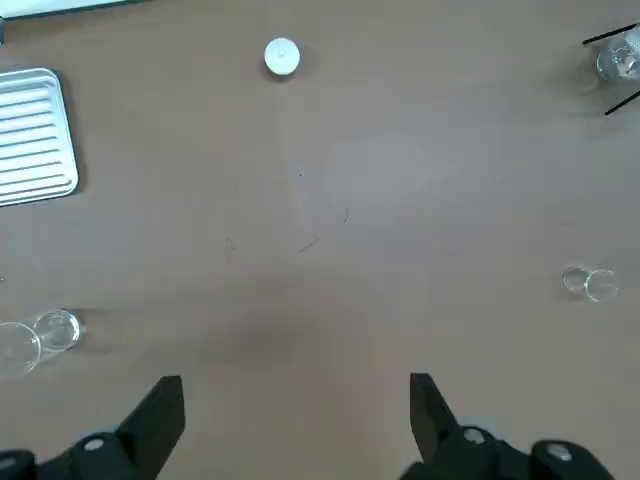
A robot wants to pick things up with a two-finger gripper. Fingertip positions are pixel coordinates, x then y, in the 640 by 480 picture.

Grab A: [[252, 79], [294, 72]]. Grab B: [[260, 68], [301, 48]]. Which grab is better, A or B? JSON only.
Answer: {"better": "B", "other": "finger_hits_object"}

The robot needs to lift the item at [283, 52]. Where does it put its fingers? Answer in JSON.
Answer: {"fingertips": [[261, 69], [305, 59]]}

